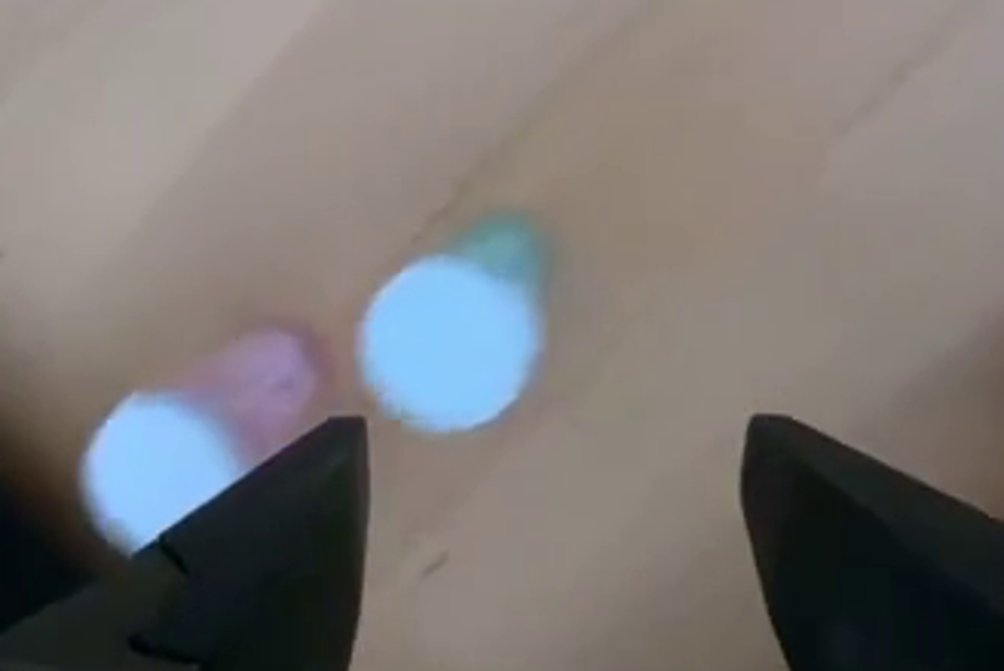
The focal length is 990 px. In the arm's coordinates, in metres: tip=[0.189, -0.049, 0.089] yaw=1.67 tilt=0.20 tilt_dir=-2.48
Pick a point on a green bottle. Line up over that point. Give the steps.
Green bottle: pixel (457, 332)
Going straight down, the gripper lands at: (561, 295)
Offset right in the image ≈ -0.016 m
Offset up in the image ≈ 0.005 m (measured in the arm's xy plane; from this camera angle, the point appears below the landing spot)
Image right, in the arm's axes = (cos(yaw), sin(yaw)) = (cos(1.67), sin(1.67)) = (-0.099, 0.995)
Image up, in the arm's axes = (-sin(yaw), cos(yaw)) = (-0.995, -0.099)
Move = offset right * image right + offset up * image up = -0.016 * (-0.099, 0.995) + 0.005 * (-0.995, -0.099) = (-0.003, -0.016) m
New position = tip + move = (0.189, -0.049) + (-0.003, -0.016) = (0.186, -0.065) m
Length of the move = sqrt((-0.003)^2 + (-0.016)^2) = 0.016 m
Lined up before the move (within 0.02 m)? 0.016 < 0.02, so yes
